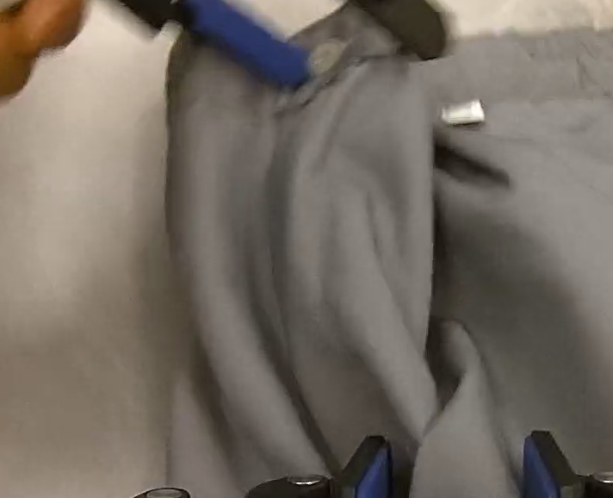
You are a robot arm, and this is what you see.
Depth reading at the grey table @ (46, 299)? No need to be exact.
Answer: 23 centimetres
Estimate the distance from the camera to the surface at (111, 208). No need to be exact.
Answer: 25 centimetres
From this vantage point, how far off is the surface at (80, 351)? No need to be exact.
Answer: 22 centimetres
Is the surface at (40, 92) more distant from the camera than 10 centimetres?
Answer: yes
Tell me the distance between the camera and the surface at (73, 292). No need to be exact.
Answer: 24 centimetres
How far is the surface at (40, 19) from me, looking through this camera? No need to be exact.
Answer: 15 centimetres
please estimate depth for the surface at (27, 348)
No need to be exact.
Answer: 22 centimetres
